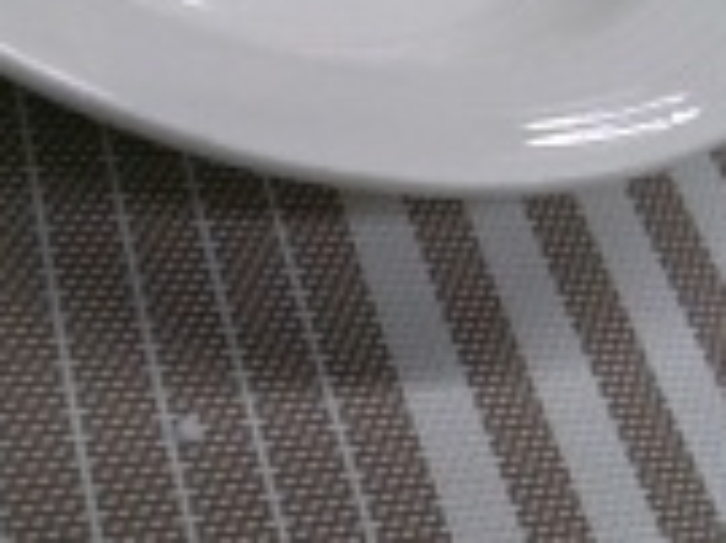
1. Point <190, 287> to the striped grey placemat at <121, 518>, how far?
3.9 cm
2. How far back from the lens is the striped grey placemat at <121, 518>?
15.1 cm
3. camera to point <174, 104> distance pls
14.5 cm
4. I'd like the distance from the camera to point <368, 314>.
18.4 cm
5. What is the distance between the camera and point <282, 271>?
18.2 cm
